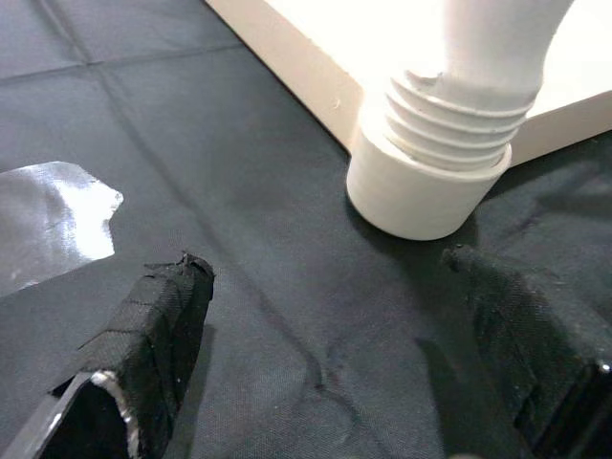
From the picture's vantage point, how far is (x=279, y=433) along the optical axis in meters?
0.120

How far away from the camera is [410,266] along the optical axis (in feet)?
0.546

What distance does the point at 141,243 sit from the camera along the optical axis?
0.158 meters

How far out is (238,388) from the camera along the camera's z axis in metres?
0.127

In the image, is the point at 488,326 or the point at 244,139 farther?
the point at 244,139

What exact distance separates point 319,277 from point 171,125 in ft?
0.384

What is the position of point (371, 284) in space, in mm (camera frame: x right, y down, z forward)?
(25, 23, 158)

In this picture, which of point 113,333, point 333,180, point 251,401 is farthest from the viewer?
point 333,180

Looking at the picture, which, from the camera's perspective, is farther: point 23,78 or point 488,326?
point 23,78

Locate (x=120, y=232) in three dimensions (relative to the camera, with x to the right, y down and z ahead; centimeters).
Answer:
(-7.7, 0.2, 15.9)

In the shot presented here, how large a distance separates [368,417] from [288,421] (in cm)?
2.6

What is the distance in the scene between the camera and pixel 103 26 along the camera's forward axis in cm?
26.2

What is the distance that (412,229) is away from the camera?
16.3 centimetres

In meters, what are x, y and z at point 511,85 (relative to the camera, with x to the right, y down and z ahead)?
(0.058, -0.041, 0.113)

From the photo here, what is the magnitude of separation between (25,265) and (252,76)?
16.4 centimetres

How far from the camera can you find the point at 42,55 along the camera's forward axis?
231 mm

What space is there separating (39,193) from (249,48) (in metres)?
0.163

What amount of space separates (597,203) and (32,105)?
12.08 inches

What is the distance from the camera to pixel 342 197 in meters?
0.187

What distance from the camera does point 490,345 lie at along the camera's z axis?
83 mm

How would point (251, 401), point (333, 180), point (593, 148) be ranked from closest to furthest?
1. point (251, 401)
2. point (333, 180)
3. point (593, 148)

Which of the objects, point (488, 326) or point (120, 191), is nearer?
point (488, 326)
